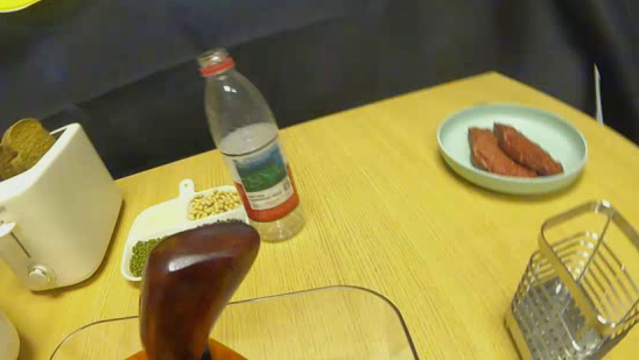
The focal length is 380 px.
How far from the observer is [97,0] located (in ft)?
1.847

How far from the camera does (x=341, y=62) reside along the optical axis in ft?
2.492

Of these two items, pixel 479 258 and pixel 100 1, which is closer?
pixel 479 258

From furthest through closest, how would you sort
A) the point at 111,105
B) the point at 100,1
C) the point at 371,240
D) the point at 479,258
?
the point at 111,105 → the point at 100,1 → the point at 371,240 → the point at 479,258

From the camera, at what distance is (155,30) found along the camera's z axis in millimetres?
633

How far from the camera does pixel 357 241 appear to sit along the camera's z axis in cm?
40.4

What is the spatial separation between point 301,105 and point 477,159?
0.433 m

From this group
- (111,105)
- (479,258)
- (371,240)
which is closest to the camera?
(479,258)

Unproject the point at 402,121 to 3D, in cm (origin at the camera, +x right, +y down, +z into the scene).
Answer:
(15.1, -11.1, 64.5)

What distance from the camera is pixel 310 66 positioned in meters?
0.751

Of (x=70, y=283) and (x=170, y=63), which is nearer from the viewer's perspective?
(x=70, y=283)

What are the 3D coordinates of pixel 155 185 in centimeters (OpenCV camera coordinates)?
(-27.2, 1.1, 59.0)

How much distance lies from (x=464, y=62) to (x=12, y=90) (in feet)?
3.332

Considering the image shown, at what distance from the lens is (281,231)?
40.6 centimetres

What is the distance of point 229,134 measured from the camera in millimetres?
340

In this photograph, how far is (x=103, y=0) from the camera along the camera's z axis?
568 millimetres

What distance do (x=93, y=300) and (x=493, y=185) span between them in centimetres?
48.7

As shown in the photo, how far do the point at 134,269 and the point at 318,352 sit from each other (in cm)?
24.3

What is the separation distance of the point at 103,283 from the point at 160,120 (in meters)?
0.448

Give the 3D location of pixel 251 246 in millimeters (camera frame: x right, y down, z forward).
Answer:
(-17, 19, 92)

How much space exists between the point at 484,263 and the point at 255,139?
10.26 inches

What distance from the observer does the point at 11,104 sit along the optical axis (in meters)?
0.584

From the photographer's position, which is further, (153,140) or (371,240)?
(153,140)
